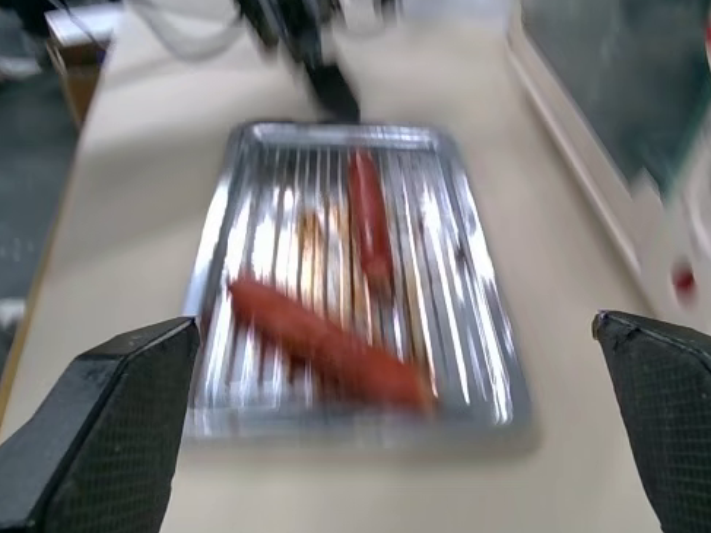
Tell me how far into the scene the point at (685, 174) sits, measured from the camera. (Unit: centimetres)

23.2

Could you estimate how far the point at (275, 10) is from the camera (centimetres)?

37.1

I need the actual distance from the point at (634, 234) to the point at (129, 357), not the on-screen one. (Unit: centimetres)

25.5

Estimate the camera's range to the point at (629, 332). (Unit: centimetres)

9.0

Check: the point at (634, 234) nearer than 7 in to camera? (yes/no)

no

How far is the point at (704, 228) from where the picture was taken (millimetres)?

219

